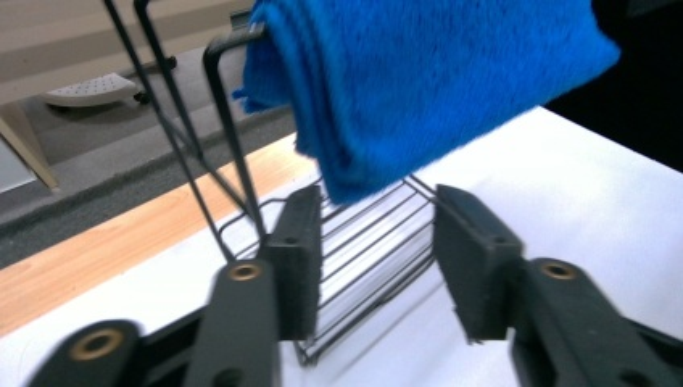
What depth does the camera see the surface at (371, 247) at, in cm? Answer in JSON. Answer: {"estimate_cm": 36.4}
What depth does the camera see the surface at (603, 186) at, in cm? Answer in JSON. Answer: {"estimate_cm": 43.6}
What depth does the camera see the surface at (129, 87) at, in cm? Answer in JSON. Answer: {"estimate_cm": 152.0}
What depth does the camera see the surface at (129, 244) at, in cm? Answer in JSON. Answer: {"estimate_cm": 37.8}
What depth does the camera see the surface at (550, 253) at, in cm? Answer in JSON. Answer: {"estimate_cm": 36.4}
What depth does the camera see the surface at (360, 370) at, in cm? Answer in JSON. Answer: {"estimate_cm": 28.3}
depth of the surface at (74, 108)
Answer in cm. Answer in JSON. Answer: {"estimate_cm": 155.4}
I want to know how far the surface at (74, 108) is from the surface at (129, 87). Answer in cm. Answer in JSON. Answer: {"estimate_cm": 28.2}
